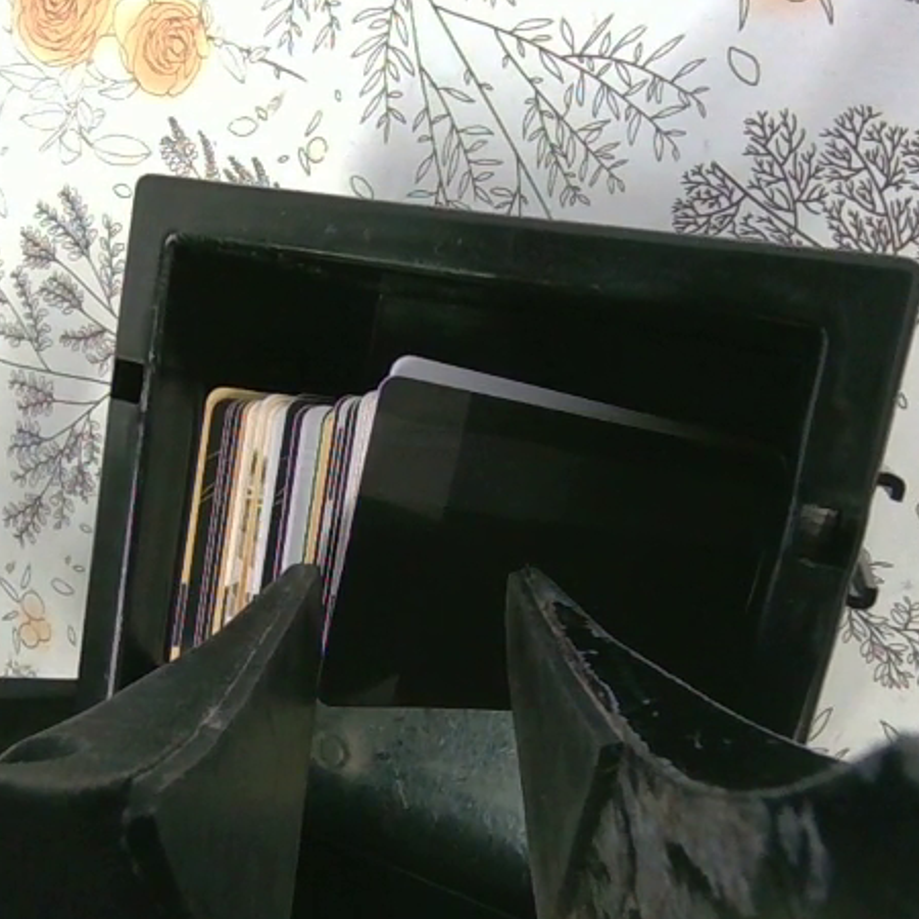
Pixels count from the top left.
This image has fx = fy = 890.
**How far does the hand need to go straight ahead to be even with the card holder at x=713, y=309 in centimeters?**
1.1cm

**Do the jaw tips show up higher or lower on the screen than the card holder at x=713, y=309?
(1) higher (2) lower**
2

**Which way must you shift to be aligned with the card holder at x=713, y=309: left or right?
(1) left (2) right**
2

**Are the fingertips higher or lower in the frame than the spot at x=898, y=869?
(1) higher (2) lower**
1

